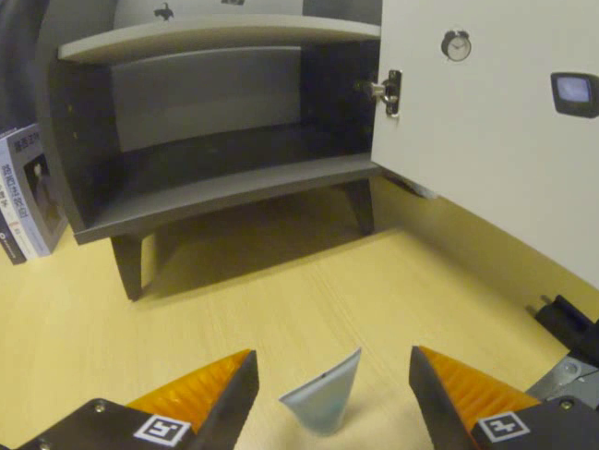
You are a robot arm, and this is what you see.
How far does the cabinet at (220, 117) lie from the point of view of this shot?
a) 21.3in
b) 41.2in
a
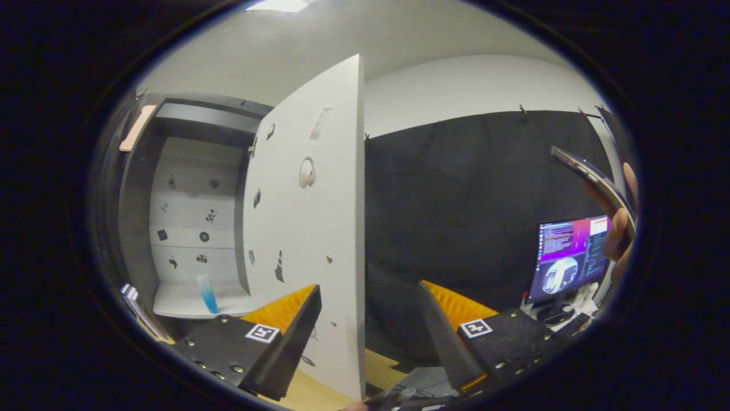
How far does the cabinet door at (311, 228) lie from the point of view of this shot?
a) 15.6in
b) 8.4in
b
